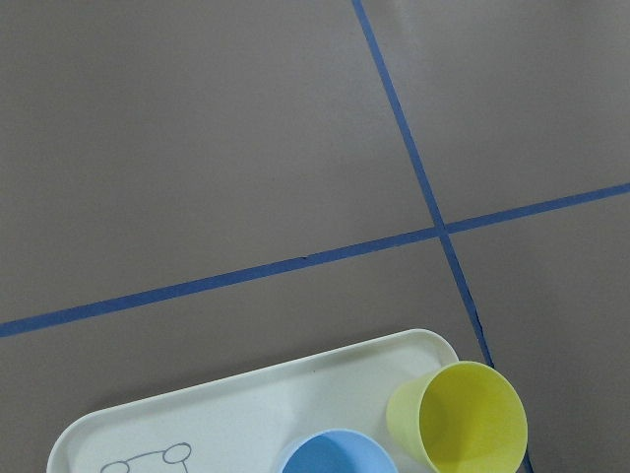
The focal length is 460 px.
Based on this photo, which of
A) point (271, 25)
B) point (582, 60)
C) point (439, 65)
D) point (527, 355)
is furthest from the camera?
point (582, 60)

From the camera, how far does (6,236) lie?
343 millimetres

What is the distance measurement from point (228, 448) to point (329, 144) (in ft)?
0.883

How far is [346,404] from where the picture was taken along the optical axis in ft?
1.170

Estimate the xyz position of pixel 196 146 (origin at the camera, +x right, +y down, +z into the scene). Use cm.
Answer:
(-10.4, -8.1, 39.8)

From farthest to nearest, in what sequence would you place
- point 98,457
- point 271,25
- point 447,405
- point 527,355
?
point 271,25 > point 527,355 > point 447,405 > point 98,457

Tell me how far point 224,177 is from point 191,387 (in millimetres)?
173

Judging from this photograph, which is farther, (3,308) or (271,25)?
(271,25)

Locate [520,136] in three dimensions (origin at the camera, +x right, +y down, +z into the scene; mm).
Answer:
(214, -108, 480)

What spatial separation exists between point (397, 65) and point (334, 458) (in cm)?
37.4

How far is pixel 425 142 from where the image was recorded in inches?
17.77

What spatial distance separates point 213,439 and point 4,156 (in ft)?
0.896

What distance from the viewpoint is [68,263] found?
13.63 inches

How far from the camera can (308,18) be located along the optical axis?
1.537 feet

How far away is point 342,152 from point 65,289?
10.12 inches

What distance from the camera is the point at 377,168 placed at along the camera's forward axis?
1.412 ft

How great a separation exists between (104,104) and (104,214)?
0.100 metres

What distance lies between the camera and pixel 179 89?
0.412 m

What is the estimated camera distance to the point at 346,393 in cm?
35.9

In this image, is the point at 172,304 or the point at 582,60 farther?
the point at 582,60

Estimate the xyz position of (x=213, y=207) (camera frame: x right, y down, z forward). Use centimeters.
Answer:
(-8.6, -2.7, 38.4)

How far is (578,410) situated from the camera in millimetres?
398

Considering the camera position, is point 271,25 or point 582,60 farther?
point 582,60
